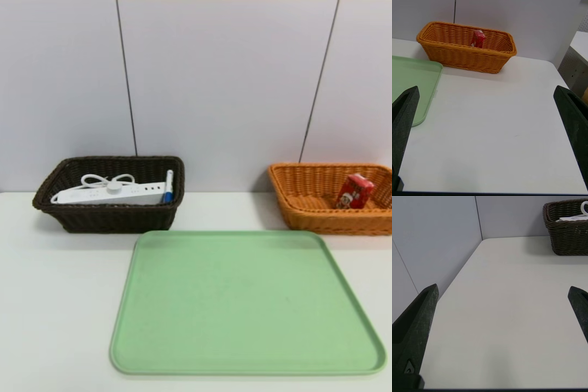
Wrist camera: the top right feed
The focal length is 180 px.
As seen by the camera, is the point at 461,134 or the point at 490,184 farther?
the point at 461,134

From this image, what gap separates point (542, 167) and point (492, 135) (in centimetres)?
10.8

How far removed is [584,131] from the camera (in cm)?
9.0

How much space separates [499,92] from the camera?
1.596ft

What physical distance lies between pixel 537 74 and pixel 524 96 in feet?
0.494

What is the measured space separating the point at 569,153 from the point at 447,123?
0.833 feet

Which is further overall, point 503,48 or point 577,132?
point 503,48

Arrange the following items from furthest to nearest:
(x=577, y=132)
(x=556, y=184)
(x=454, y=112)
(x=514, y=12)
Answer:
(x=514, y=12), (x=454, y=112), (x=556, y=184), (x=577, y=132)

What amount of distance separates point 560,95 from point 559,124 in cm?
34.6

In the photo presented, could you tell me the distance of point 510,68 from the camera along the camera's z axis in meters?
0.608

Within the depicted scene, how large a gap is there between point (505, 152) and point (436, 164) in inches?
5.12

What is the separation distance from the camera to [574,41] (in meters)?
0.997

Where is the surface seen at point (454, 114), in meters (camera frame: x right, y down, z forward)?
(-0.079, 0.037, 0.388)

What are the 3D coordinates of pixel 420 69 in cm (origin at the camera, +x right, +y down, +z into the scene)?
(-20.0, -8.3, 49.3)

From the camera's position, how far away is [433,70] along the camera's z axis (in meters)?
0.498

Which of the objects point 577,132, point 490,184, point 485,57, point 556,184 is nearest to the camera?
point 577,132

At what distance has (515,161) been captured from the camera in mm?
331

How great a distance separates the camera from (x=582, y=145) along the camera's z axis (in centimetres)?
9.1

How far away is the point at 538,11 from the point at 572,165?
0.494 meters

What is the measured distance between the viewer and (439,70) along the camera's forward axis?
0.504m

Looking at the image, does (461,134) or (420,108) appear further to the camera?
(420,108)

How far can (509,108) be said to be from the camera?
0.443 m

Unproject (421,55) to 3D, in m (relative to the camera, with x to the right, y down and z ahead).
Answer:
(-0.228, -0.139, 0.563)
